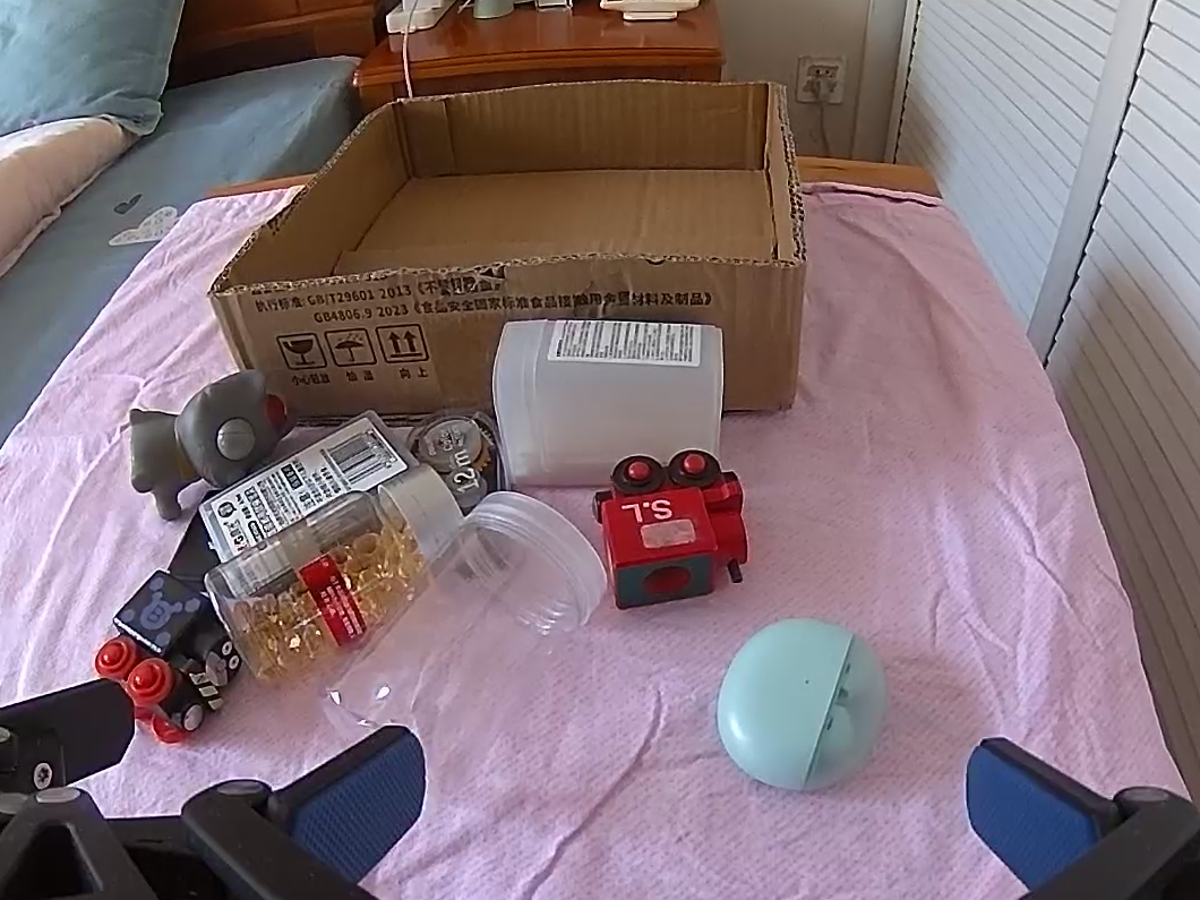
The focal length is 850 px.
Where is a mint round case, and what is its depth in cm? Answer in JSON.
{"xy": [802, 703], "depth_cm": 25.4}
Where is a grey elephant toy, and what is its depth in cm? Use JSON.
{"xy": [207, 443], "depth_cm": 30.6}
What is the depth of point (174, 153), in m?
0.806
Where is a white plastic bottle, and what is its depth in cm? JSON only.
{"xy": [609, 414], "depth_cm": 30.4}
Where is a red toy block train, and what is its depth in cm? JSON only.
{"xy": [677, 533], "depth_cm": 29.0}
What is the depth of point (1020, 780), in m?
0.112
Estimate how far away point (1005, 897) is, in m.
0.228
